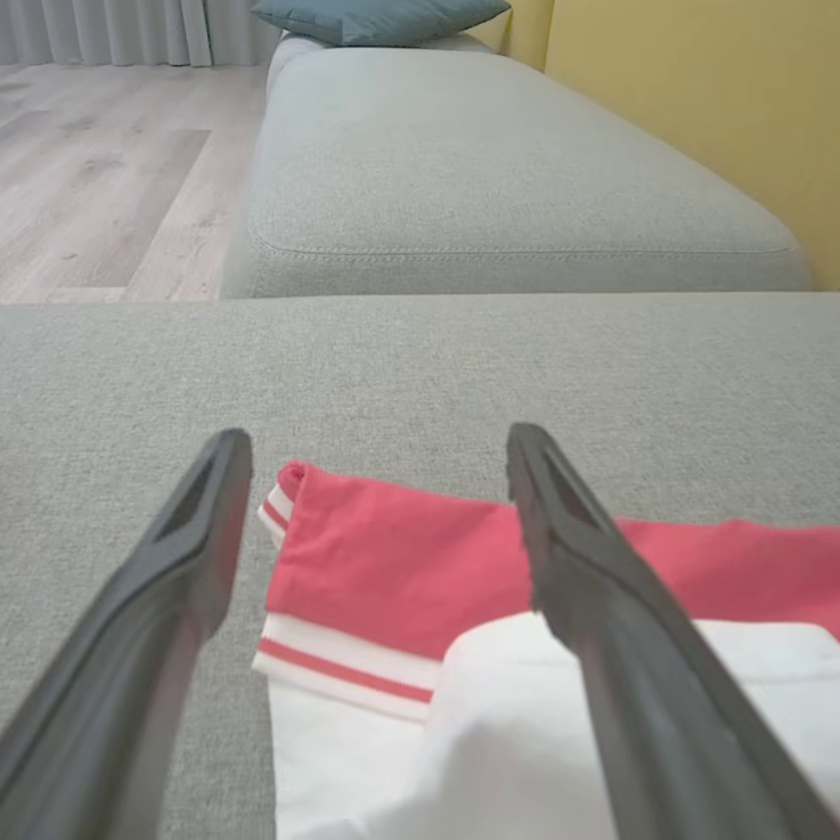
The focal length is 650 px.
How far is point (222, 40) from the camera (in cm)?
334.9
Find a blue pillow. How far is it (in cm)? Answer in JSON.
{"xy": [384, 7], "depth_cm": 148.6}
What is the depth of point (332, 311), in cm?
39.0
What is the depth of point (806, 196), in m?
0.667
